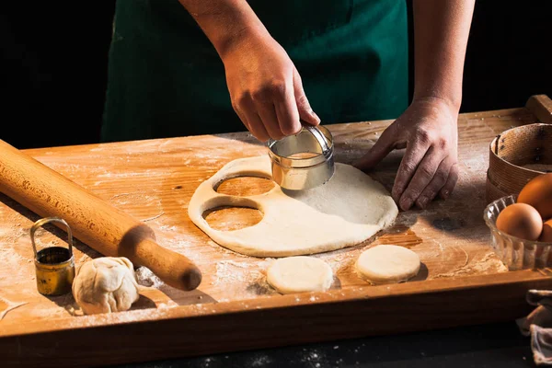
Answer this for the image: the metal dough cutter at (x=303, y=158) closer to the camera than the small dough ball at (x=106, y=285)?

nope

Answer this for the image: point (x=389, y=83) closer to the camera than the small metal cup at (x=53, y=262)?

nope

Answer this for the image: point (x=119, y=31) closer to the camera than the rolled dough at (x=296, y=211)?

nope

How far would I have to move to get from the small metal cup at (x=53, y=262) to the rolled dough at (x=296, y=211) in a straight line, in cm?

30.6

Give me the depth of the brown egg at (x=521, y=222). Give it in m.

1.196

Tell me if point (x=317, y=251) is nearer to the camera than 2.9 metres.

yep

